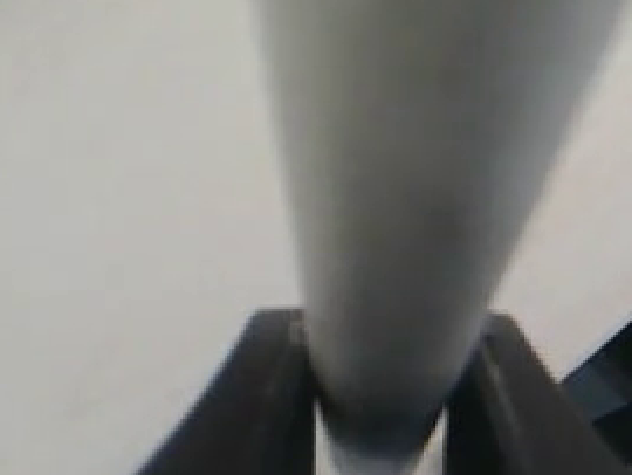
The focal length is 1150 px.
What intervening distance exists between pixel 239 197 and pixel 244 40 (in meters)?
0.040

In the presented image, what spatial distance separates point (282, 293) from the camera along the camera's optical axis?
0.300m

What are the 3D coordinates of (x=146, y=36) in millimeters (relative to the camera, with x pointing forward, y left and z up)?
(282, 42, 49)

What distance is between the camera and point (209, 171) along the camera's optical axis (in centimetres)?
29.1

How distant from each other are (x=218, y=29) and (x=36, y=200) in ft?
0.204

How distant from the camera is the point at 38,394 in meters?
0.306

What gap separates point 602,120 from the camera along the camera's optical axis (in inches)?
11.36

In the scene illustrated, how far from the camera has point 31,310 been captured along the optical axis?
30.0 cm

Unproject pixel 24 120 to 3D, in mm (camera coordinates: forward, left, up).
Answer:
(287, 71, 29)

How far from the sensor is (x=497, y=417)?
0.094 m

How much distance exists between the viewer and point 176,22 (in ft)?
0.921

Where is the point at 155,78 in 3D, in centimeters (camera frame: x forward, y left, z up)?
(28.4, 4.0, 3.9)

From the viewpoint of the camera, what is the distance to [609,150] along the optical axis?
291mm

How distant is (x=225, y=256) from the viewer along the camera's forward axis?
29.7 centimetres

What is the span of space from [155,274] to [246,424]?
0.682 feet
